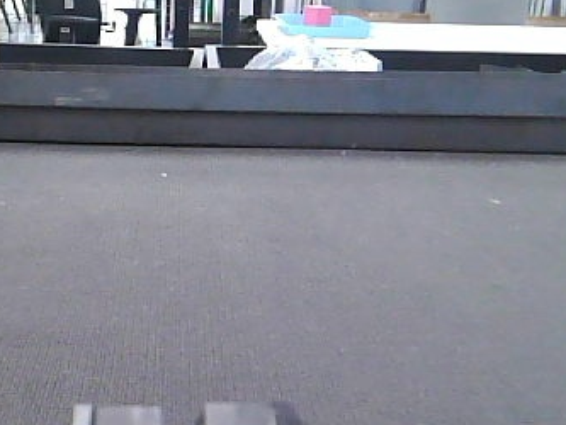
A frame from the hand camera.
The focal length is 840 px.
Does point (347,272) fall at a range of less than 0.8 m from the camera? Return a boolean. true
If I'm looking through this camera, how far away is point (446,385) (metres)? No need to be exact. 0.46 m
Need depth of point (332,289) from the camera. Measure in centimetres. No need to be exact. 57 cm
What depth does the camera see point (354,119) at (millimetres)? 935 mm
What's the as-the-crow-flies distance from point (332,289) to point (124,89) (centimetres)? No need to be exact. 42 cm
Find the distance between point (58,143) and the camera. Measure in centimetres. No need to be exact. 91 cm
